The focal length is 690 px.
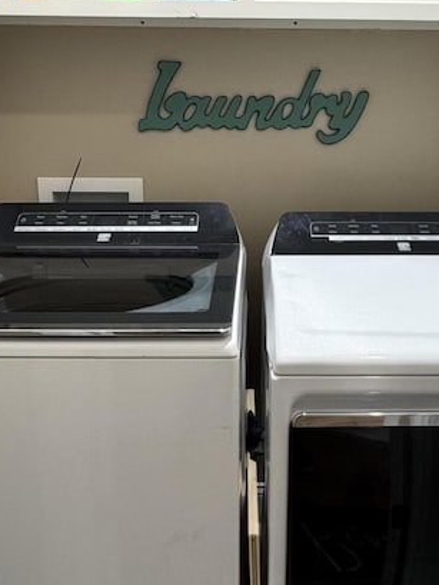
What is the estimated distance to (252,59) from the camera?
1849 millimetres

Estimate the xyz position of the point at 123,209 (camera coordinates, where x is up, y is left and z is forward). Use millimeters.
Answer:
(220, 248, 1796)

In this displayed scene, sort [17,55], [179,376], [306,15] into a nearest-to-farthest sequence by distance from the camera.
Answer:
[179,376], [306,15], [17,55]

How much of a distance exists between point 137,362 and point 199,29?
3.39 feet

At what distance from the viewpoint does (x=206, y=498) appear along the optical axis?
128cm

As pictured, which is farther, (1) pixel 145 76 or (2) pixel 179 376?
(1) pixel 145 76

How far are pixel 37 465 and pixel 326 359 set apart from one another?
54 centimetres

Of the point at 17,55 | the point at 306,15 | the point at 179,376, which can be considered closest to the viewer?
the point at 179,376

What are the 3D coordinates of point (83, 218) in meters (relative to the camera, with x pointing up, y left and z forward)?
(0.19, 0.35, 1.77)

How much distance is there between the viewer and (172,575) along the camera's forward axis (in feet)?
4.39

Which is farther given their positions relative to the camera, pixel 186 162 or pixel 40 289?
pixel 186 162

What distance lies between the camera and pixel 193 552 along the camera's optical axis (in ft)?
4.33

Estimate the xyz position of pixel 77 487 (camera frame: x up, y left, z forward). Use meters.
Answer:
(-0.34, 0.25, 1.27)

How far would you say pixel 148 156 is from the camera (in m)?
1.95

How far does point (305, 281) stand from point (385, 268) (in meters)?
0.22

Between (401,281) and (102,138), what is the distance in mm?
948

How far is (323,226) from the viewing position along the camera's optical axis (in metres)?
1.76

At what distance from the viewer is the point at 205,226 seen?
69.5 inches

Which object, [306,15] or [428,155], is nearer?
[306,15]

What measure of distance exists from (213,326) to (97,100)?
969mm

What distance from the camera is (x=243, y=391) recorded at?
1.43m

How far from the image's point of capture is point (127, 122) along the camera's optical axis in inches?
75.7

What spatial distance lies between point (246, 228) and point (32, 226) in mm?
609
